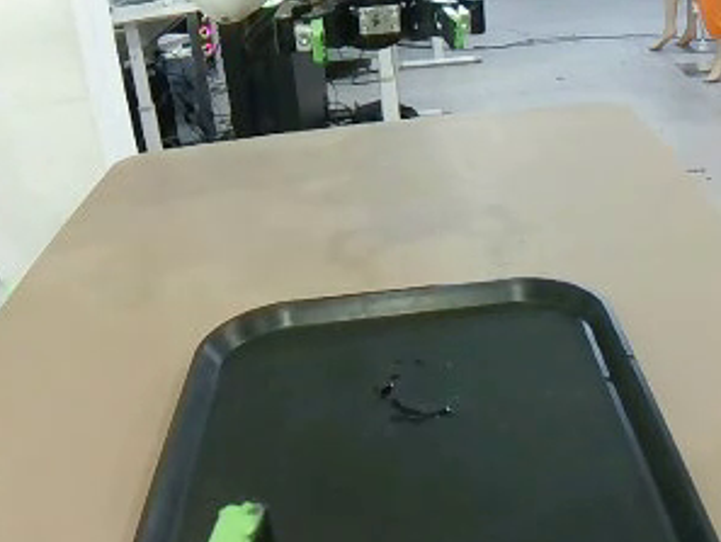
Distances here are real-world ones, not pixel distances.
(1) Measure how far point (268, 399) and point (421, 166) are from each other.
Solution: 15.1 inches
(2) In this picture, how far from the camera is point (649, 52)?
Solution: 176.7 inches
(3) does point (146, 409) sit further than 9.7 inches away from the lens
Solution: yes
